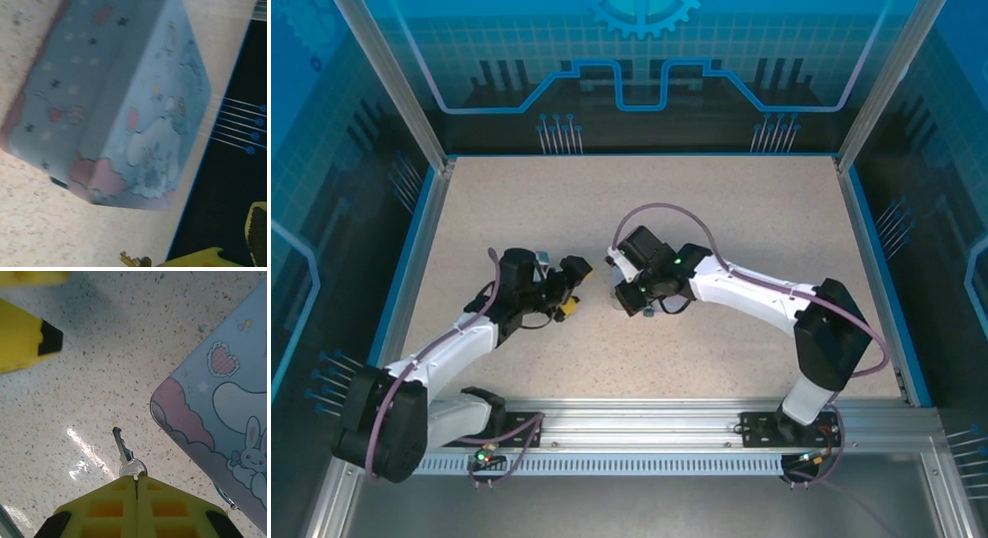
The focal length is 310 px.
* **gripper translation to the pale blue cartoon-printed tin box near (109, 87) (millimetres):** right: 2 / up: 4 / forward: 85
